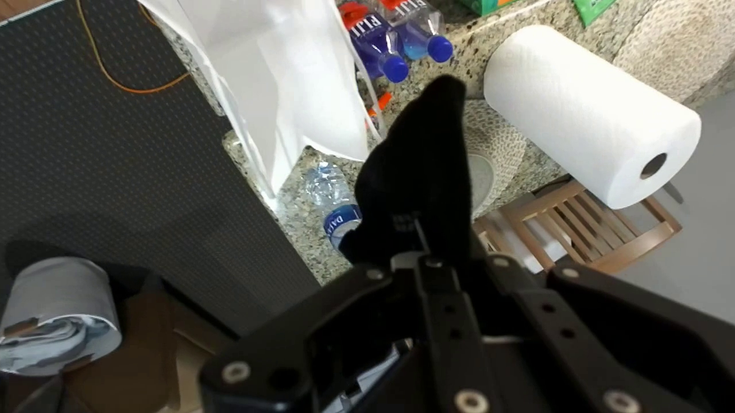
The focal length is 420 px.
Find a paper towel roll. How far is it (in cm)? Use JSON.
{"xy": [616, 132], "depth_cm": 51.3}
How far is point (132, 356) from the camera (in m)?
1.705
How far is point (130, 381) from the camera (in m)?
1.634
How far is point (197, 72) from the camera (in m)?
0.617
